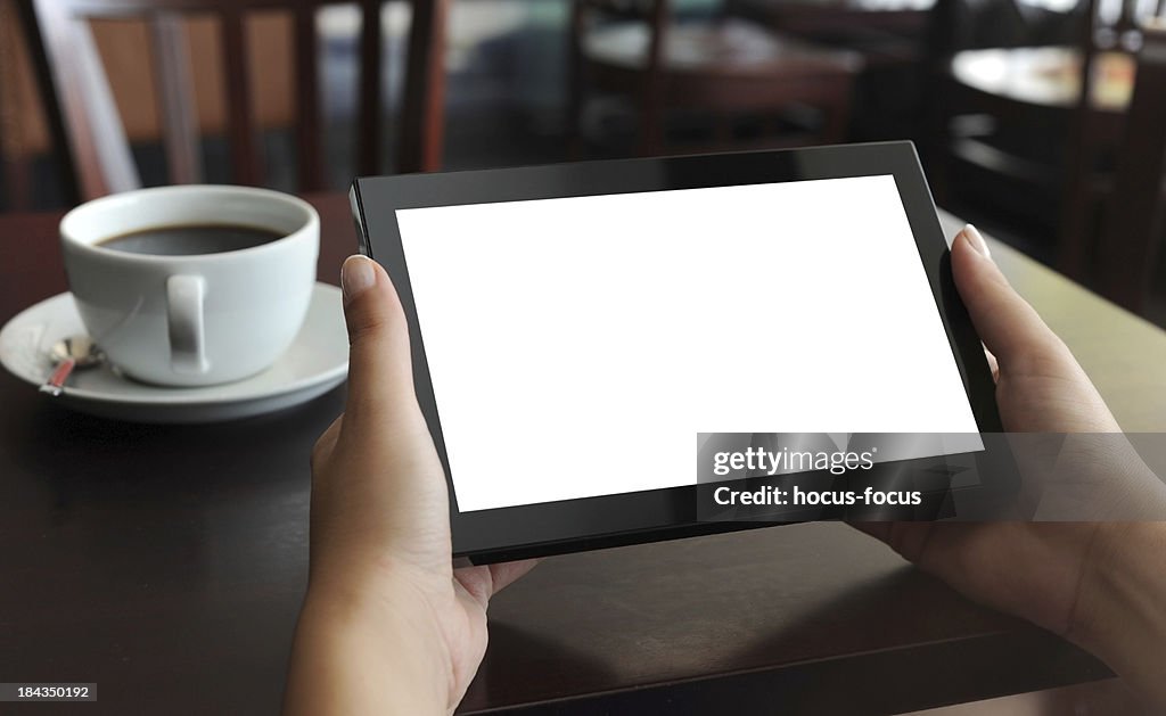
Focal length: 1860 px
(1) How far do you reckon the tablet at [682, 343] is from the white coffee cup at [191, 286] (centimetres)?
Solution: Around 21.0 centimetres.
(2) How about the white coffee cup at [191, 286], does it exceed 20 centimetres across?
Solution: No.
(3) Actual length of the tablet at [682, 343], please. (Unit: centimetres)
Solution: Around 20.2 centimetres.
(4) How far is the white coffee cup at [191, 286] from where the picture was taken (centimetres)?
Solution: Around 74.0 centimetres.
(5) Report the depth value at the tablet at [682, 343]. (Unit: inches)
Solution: Around 25.8 inches.
